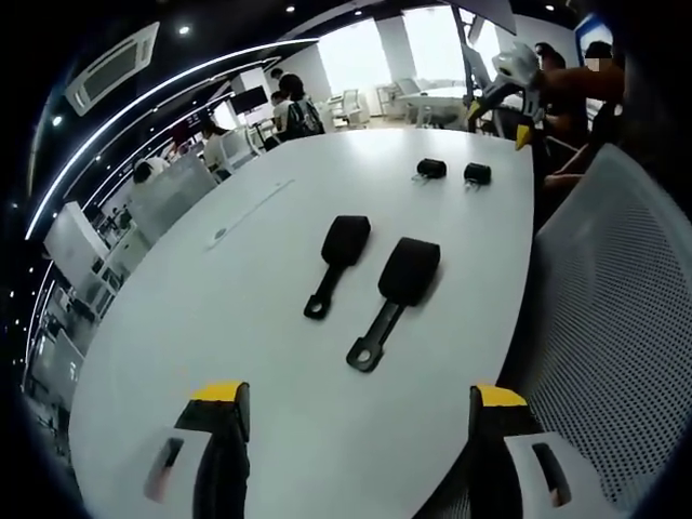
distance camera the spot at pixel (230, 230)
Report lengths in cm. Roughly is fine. That's 45 cm.
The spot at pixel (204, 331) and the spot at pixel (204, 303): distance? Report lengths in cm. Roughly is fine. Approximately 6 cm.
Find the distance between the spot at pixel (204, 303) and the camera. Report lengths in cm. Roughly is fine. 32 cm.
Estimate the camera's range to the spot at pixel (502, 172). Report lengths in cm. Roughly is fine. Looks like 36 cm.
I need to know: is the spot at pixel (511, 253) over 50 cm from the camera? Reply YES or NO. NO
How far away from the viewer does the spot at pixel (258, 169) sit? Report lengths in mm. Depth: 724 mm.
